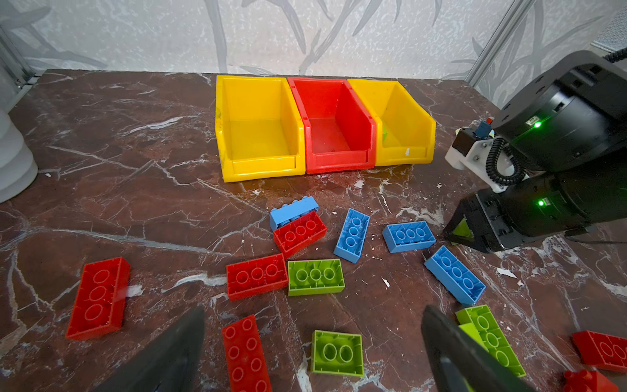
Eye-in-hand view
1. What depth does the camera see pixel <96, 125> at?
37.1 cm.
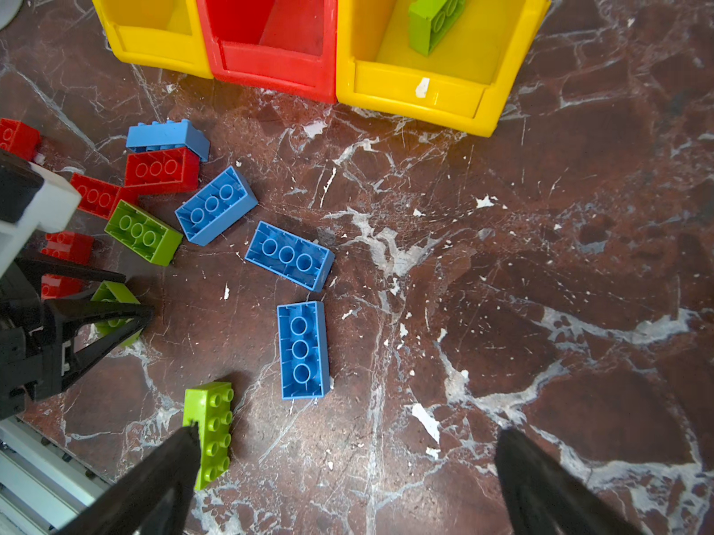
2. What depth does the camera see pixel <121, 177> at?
30.5 cm.
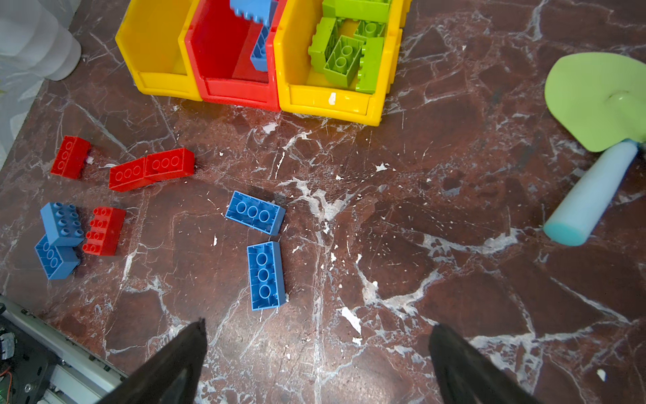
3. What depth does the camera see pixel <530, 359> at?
19.7 cm.
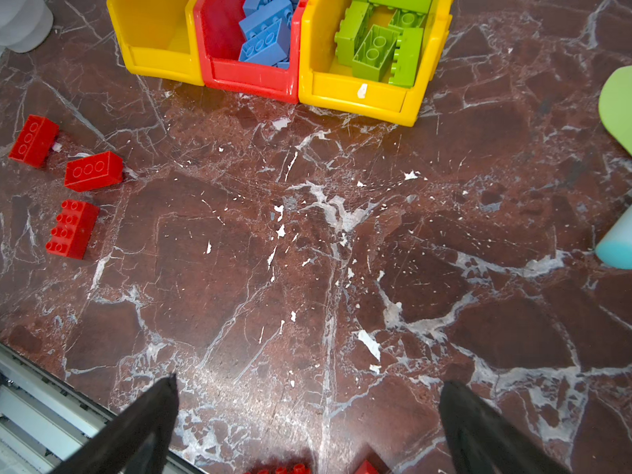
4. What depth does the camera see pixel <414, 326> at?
24.1 cm.
